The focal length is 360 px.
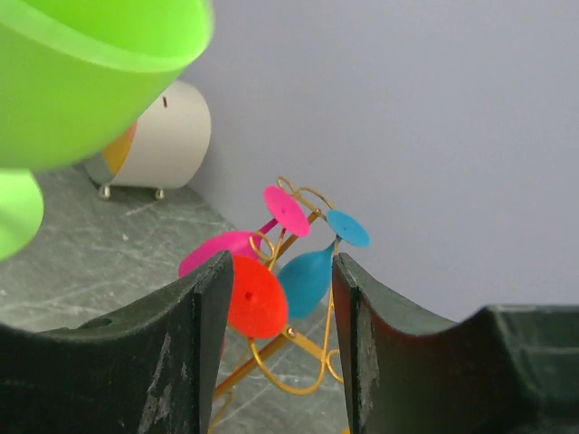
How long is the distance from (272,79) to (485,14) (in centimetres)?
41.4

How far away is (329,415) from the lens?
68.2 centimetres

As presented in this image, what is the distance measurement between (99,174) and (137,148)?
0.397ft

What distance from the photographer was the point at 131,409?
6.3cm

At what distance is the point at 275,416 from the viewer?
0.613 m

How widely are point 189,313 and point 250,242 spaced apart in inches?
13.80

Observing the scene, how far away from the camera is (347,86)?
0.722 metres

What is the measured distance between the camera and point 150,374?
65 millimetres

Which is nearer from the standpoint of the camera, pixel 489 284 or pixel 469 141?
pixel 469 141

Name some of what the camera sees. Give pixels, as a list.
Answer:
- blue glass (307, 275)

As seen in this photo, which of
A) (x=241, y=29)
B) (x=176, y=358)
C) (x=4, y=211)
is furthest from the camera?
(x=241, y=29)

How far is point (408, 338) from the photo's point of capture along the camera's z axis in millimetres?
54

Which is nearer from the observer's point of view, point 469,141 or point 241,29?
point 469,141

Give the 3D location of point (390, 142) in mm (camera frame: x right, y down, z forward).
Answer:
(193, -148, 730)

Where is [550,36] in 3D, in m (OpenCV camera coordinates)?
(0.421, -0.295, 0.582)

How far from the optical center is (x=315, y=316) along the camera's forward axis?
86.4cm

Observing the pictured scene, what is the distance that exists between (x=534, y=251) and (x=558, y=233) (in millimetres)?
54

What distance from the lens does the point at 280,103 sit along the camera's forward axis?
78.2cm
